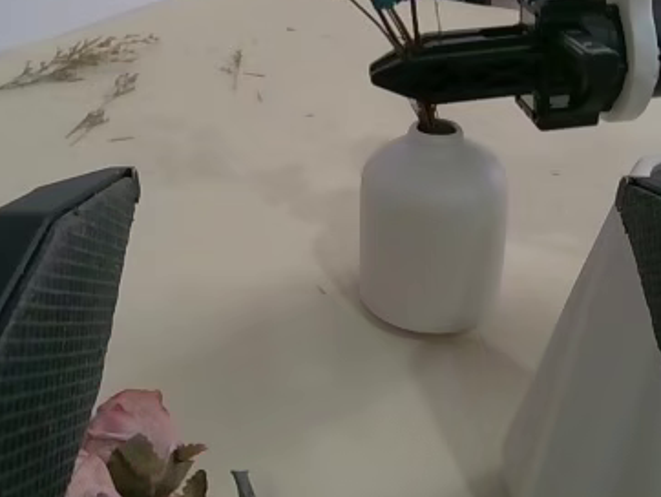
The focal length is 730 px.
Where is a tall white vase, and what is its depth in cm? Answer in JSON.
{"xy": [433, 201], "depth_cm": 31.9}
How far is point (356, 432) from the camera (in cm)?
29.7
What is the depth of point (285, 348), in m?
0.342
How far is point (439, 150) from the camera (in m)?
0.324
